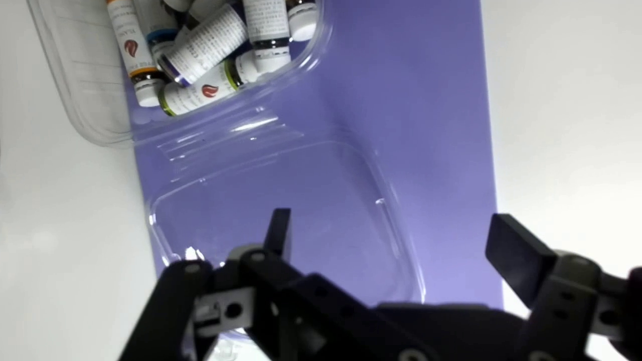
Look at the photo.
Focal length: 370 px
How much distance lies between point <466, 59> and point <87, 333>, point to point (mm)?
They're about 400 mm apart.
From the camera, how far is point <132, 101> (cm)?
Its depth is about 29.3 cm.
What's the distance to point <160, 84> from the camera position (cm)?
Close to 26.0 cm.
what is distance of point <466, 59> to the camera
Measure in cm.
About 22.0 cm from the camera.
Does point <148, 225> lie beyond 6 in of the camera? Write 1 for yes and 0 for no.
1
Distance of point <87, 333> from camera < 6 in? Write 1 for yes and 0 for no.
0
